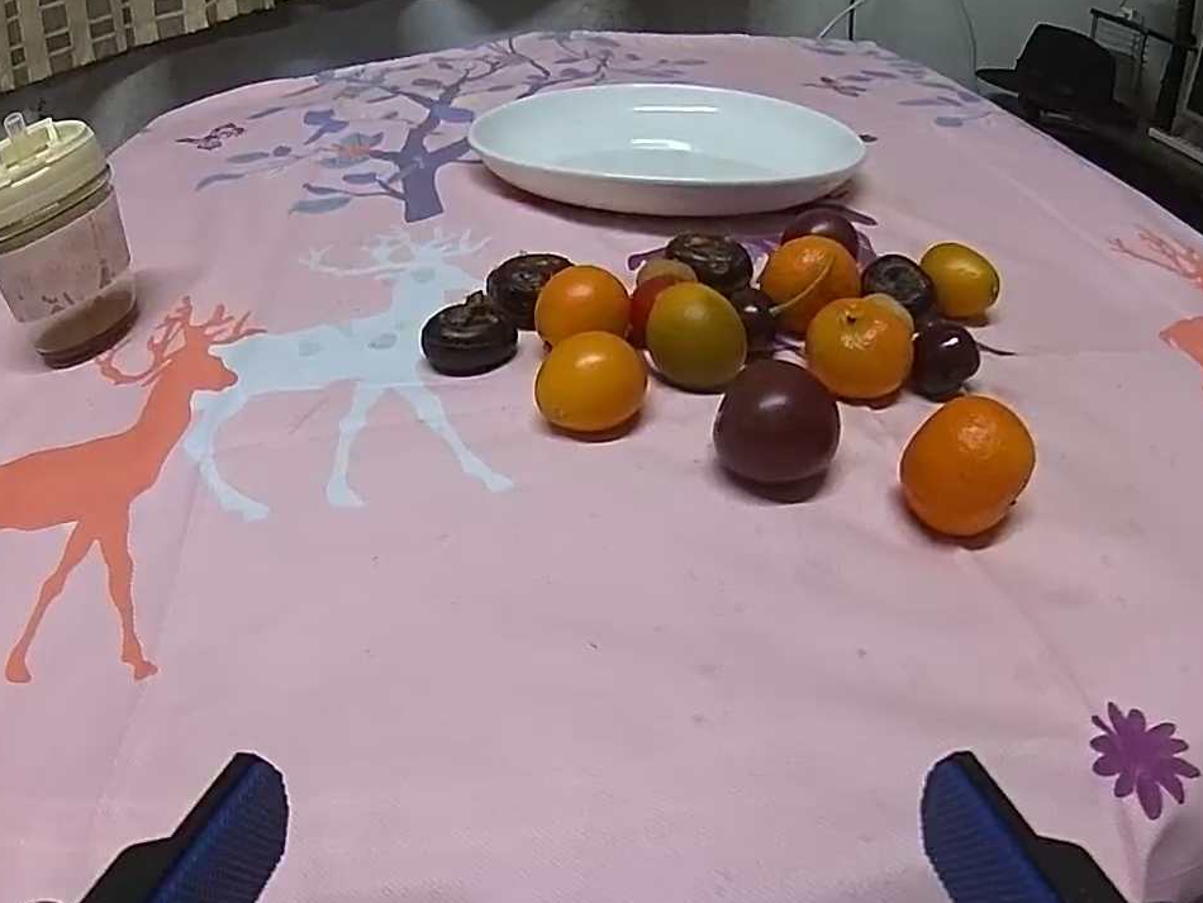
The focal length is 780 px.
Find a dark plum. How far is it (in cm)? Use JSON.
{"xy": [774, 440], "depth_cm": 23.8}
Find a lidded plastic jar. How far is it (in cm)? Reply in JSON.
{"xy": [44, 237], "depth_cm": 29.0}
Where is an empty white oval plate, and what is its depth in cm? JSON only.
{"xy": [560, 171], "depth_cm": 38.1}
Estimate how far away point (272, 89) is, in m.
0.70
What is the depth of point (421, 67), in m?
0.72
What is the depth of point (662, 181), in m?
0.37
